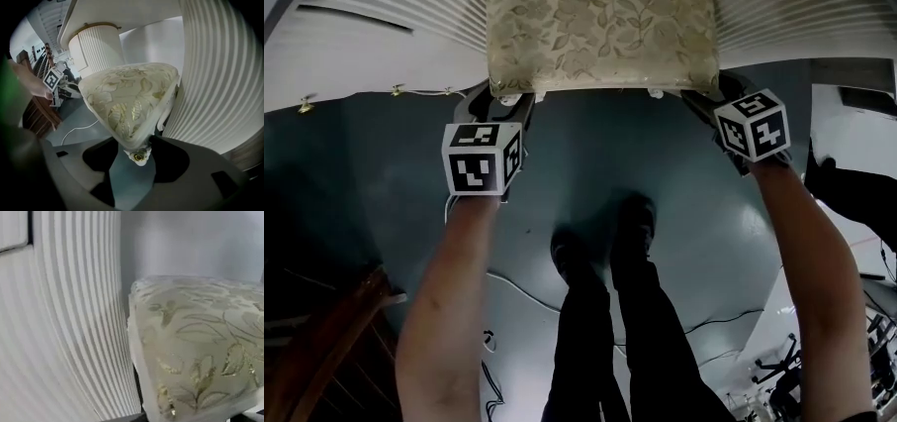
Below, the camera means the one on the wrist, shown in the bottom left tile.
Looking at this photo, what's the depth of the spot at pixel column 149, row 259? No need to be exact. Don't use digits.
Answer:
forty-seven centimetres
How far into the scene is the spot at pixel column 136, row 300, counting from the camera? No need to be exact. Don't use digits.
Answer:
fourteen centimetres
For this image, determine the depth of the spot at pixel column 154, row 221. No need to be exact. Don't use digits.
Answer:
forty-two centimetres
